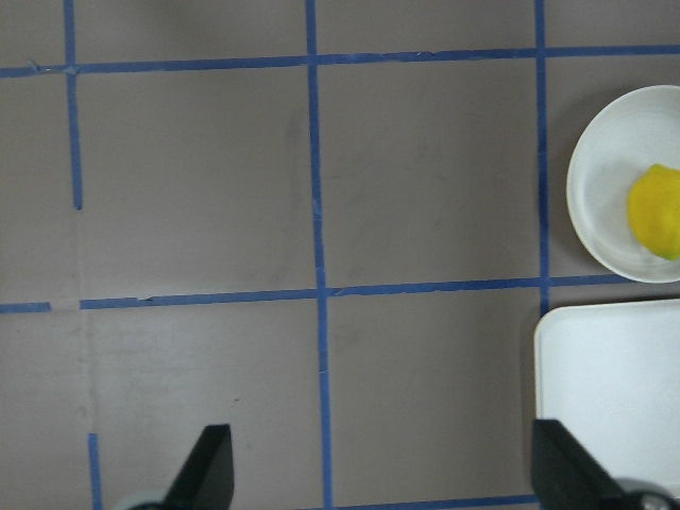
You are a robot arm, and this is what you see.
The surface at (x=36, y=302) to the surface at (x=525, y=359), how far? Tell me briefly. Around 52.0 cm, point to point.
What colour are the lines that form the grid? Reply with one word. Blue
Figure out whether the surface at (x=561, y=492) or the surface at (x=36, y=302) is nearer the camera. Answer in a sentence. That's the surface at (x=561, y=492).
For this image, determine the depth of the yellow lemon at (x=656, y=211). Tell me briefly. About 47.5 cm from the camera.
how far the yellow lemon at (x=656, y=211) from the surface at (x=221, y=50)
Tell me briefly. Approximately 45.7 cm.
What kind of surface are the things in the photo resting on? They are on a flat grey-brown surface marked with a grid of blue tape lines.
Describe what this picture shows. A gripper's dark fingers are at the bottom edge of a view over a taped surface, with a round plate holding a rounded item and a rectangular tray at the right.
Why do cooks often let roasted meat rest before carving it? Resting helps the meat hold on to its juices when it is cut.
